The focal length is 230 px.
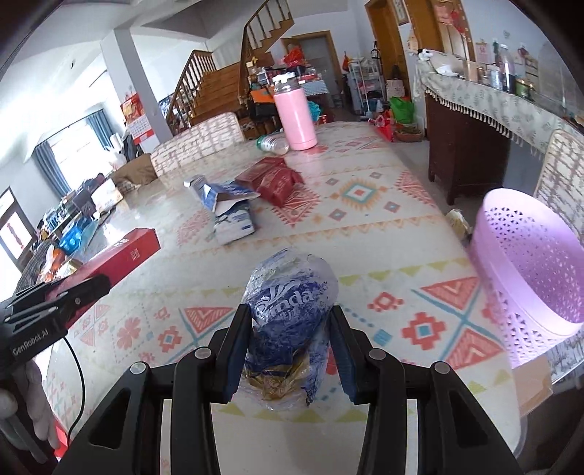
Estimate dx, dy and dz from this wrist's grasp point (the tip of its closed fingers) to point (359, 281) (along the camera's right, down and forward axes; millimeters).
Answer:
(65, -9, 70)

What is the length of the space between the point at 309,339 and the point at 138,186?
1.07m

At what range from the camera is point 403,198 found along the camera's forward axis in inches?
10.41

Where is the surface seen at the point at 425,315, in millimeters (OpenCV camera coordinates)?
(113, 52, 155)

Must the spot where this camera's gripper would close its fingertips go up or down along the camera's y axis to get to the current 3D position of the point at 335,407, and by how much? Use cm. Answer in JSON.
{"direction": "down", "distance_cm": 7.3}

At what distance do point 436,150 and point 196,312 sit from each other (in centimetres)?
174.9

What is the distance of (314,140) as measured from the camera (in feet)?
1.54

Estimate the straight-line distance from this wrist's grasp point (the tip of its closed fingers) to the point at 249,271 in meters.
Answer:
0.13

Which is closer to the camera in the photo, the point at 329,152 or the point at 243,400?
the point at 243,400

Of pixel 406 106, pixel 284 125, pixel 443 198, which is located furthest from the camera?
pixel 406 106

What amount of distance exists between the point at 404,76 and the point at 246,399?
3.84 meters

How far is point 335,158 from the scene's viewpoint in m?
0.40

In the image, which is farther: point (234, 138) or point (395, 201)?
point (234, 138)

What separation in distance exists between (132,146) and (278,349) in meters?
3.49

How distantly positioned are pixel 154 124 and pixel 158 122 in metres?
0.10

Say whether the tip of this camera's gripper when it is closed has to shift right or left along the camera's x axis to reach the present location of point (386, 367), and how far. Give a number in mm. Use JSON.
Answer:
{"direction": "right", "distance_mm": 34}

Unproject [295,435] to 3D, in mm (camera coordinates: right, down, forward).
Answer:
(5, 130, 119)

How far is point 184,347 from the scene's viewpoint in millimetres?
197

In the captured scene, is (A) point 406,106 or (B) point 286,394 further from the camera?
(A) point 406,106

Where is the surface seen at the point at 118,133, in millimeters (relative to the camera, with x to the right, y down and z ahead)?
(-5302, -3695, 4759)

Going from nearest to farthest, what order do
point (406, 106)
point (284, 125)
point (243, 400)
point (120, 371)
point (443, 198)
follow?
1. point (243, 400)
2. point (120, 371)
3. point (284, 125)
4. point (443, 198)
5. point (406, 106)

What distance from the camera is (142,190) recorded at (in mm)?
743

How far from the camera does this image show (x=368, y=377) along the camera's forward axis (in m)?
0.07

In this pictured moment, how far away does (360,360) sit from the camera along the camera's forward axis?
0.237 ft

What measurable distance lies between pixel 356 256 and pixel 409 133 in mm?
2768

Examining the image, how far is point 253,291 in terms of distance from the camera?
0.12m

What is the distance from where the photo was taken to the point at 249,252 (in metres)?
0.27
